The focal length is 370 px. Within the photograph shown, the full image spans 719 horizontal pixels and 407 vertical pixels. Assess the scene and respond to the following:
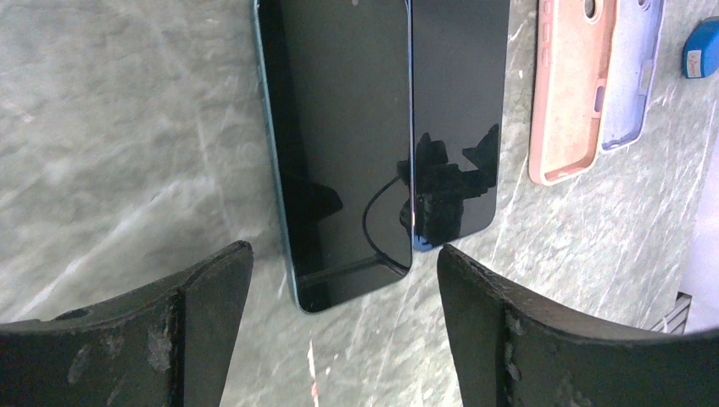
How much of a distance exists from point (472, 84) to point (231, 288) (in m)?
0.163

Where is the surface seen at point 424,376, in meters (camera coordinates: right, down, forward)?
(0.045, 0.117, 0.250)

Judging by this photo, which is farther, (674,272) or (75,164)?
(674,272)

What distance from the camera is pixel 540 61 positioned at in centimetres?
23.4

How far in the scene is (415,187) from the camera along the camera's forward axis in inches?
7.77

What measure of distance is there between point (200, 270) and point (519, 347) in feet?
0.282

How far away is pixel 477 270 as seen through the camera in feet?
0.357

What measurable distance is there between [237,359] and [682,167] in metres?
0.535

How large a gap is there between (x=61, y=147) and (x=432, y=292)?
20.1cm

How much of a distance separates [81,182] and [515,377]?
142 millimetres

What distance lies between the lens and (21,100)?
0.110 m

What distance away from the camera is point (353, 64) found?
165mm

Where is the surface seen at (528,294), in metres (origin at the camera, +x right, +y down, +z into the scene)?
(0.043, 0.022, 0.091)

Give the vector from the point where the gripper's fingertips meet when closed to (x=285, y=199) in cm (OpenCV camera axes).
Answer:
(-2.6, -2.0, 0.9)

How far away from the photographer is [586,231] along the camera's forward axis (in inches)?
13.18

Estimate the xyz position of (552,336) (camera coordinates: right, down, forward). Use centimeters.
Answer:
(3.3, 2.2, 6.1)

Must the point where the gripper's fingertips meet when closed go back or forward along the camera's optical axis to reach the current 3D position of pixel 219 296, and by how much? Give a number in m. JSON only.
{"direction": "back", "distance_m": 0.035}

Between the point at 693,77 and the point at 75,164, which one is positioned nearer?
the point at 75,164

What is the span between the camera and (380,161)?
18.4 centimetres

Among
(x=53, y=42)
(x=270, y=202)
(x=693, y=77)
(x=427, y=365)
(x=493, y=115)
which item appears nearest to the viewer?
(x=53, y=42)

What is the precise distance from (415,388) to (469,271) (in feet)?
0.579

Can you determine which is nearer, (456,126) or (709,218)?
(456,126)

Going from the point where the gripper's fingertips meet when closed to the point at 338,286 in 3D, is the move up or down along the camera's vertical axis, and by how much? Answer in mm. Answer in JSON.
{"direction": "down", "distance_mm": 23}

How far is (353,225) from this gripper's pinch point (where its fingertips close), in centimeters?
3.5

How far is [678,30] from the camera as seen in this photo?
1.130ft

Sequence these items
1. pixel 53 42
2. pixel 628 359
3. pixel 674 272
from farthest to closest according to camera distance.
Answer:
pixel 674 272
pixel 53 42
pixel 628 359

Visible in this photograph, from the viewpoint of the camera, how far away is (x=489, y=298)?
0.293ft
